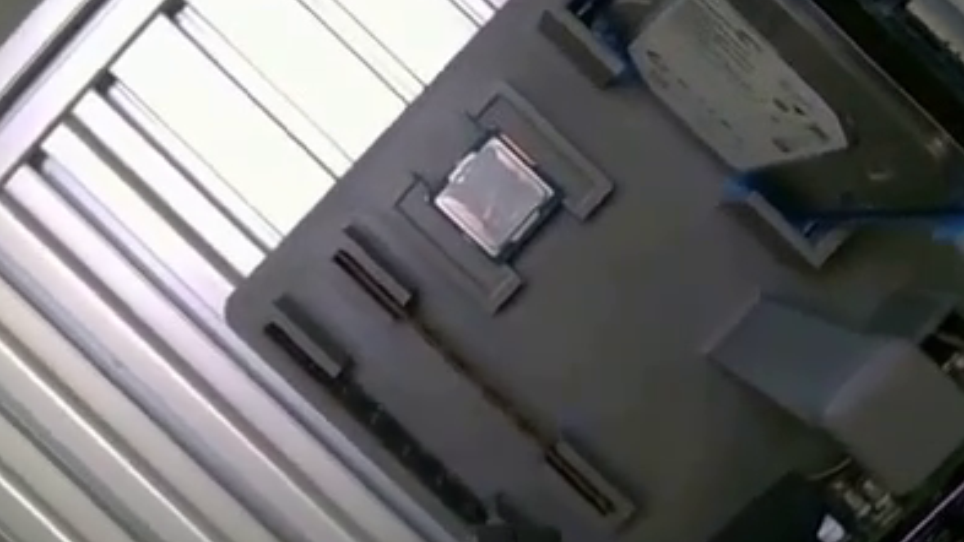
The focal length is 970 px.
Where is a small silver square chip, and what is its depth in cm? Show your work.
Position in the image: (496, 197)
Endpoints: (460, 162), (529, 231)
Span in the image = √((529 - 460)² + (231 - 162)²) = 98 px
Actual span ≈ 3.5 cm
Distance from the camera = focal length · actual span / span in the image = 970 · 3.5 / 98 = 34.6 cm
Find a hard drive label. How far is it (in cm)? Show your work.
Position in the image: (702, 60)
Endpoints: (656, 12), (802, 158)
Span in the image = √((802 - 656)² + (158 - 12)²) = 206 px
Actual span ≈ 5.9 cm
Distance from the camera = focal length · actual span / span in the image = 970 · 5.9 / 206 = 27.8 cm
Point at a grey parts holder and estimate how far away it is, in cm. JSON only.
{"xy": [511, 295], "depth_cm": 35.7}
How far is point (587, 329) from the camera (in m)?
0.358
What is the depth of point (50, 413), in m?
0.377
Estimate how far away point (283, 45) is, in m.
0.363
